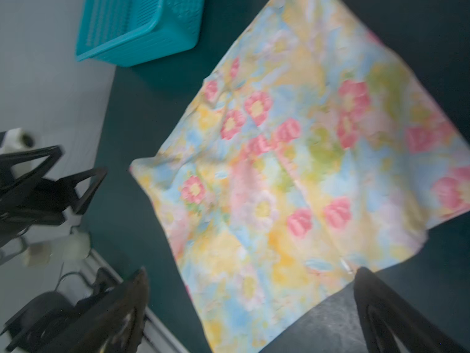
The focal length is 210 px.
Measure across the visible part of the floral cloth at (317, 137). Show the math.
Real size ~ 43.1 cm
Edge pixels: (166, 234), (414, 76)
Size in the image = sqrt((414 - 166)**2 + (234 - 76)**2) = 294 px
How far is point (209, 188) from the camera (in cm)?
35.1
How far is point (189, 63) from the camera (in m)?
0.432
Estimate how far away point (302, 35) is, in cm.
28.5
